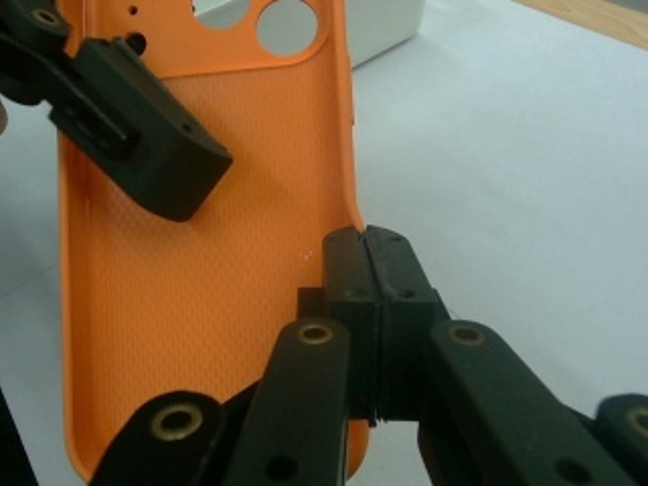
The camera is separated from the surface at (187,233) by 12 centimetres.
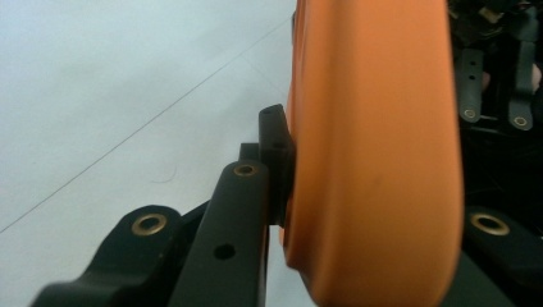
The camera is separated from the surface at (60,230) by 16 centimetres.
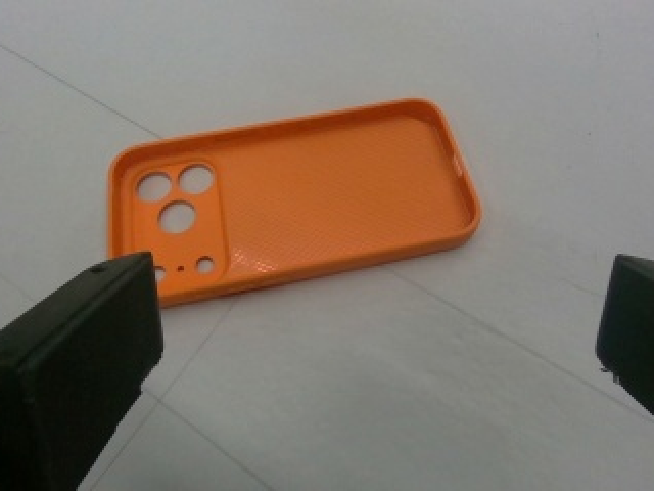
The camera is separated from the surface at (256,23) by 25 centimetres.
